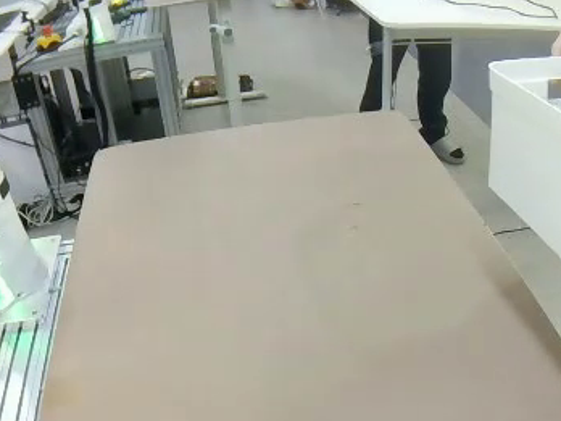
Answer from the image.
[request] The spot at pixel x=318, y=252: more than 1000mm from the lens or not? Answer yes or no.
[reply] No
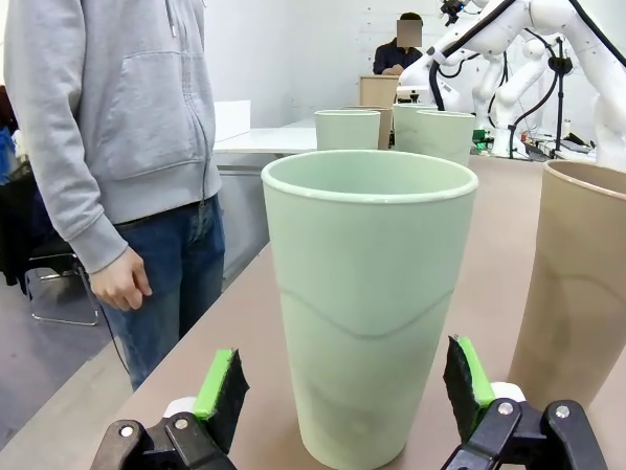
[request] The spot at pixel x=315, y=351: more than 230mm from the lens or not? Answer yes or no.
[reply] No
